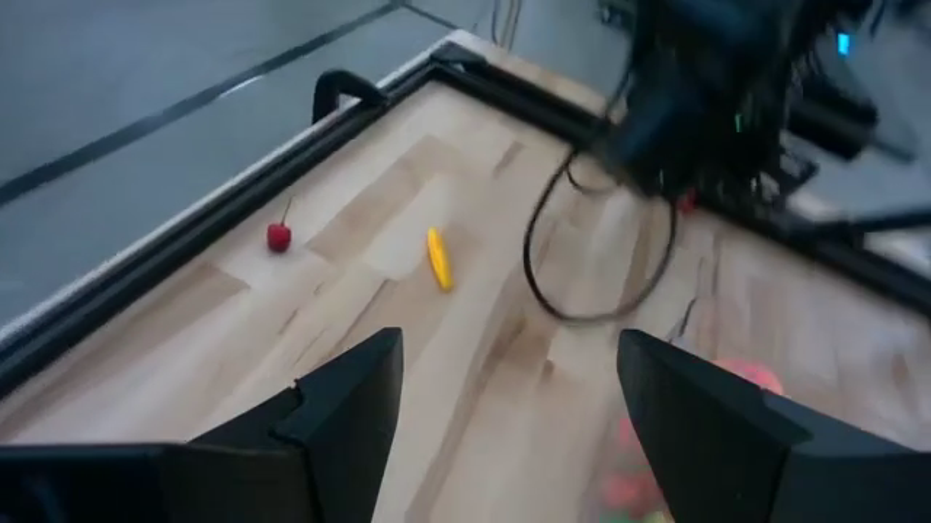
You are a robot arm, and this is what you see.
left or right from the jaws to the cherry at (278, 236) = left
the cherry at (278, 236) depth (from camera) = 0.371 m
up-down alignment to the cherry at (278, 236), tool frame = 0.049 m down
